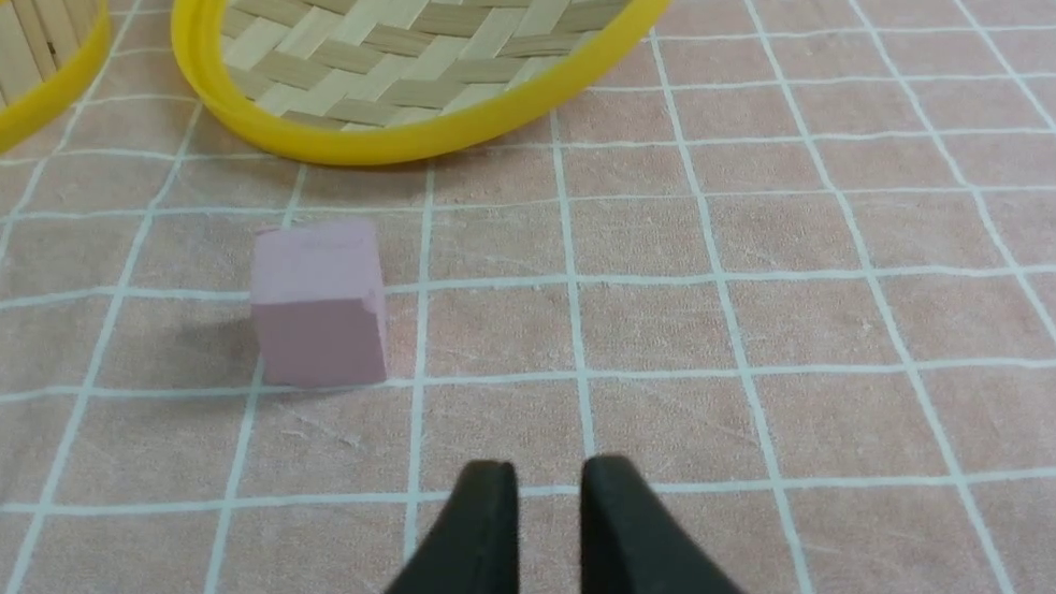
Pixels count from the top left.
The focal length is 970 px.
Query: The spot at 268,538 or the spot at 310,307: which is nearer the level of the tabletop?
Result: the spot at 268,538
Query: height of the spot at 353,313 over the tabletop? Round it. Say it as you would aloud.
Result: three centimetres
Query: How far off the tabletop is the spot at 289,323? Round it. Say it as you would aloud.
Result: three centimetres
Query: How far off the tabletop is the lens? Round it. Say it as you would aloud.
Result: twenty-two centimetres
